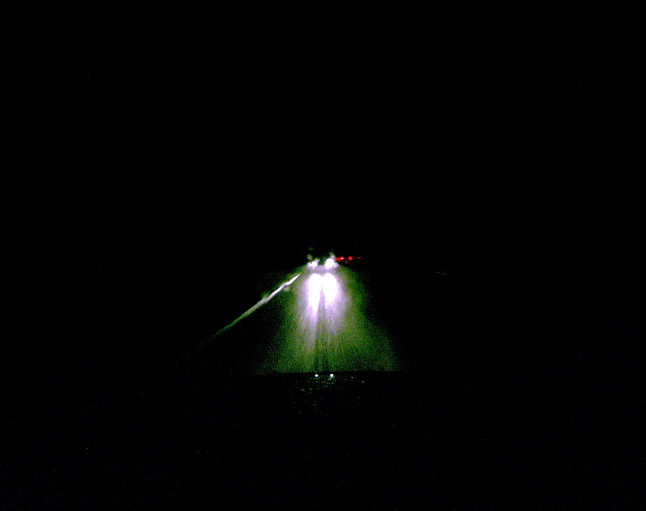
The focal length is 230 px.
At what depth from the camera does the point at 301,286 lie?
12557 mm

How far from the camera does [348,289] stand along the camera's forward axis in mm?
10929

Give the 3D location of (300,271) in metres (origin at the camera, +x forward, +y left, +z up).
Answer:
(22.23, 2.30, -1.28)

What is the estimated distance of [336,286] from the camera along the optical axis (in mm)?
12133

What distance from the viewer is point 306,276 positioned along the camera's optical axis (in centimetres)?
1848

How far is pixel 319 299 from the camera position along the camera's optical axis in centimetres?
877

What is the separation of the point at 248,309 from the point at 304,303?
2.04 meters

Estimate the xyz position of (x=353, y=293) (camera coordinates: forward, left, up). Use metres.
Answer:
(9.74, -1.23, -1.53)

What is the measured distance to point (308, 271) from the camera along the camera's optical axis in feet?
80.5

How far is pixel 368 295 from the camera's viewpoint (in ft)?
30.3

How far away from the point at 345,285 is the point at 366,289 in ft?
5.86

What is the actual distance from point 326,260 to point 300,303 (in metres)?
15.6

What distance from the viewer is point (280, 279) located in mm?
14682

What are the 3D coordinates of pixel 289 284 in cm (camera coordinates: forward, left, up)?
(1345, 206, -157)

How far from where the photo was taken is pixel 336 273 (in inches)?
830
